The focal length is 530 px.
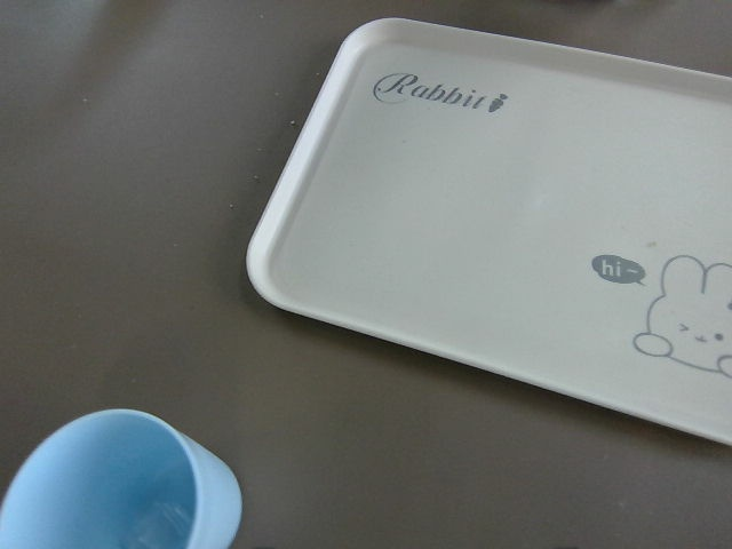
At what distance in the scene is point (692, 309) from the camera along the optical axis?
11.05 inches

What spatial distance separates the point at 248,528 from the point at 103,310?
152mm

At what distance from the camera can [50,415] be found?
29.0cm

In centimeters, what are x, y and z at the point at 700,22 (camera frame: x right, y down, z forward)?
(22.5, -16.9, 35.4)

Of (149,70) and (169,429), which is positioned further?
(149,70)

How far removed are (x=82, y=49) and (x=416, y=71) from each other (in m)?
0.25

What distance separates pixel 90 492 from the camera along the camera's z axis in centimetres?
22.9

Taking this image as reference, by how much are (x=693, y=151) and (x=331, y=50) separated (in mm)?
244

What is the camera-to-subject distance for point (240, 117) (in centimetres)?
36.0

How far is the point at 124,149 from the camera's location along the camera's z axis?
358mm

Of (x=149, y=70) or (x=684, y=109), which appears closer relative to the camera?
(x=684, y=109)

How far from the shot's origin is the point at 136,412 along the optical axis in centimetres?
20.0

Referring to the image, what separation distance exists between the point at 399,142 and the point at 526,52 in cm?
10.8

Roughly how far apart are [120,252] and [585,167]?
0.29 m

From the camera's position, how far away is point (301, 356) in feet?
0.95

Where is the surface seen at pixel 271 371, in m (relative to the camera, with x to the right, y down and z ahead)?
(-0.052, 0.054, 0.289)

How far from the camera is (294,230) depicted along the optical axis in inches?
12.62

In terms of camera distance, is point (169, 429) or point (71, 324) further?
point (71, 324)

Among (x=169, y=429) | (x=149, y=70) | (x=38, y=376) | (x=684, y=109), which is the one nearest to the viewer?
(x=169, y=429)

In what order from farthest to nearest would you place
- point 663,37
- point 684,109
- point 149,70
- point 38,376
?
point 149,70 → point 663,37 → point 684,109 → point 38,376

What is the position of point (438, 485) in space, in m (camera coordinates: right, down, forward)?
(0.035, 0.104, 0.260)

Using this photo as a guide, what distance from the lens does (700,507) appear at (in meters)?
0.25

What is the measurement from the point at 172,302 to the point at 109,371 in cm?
5.0
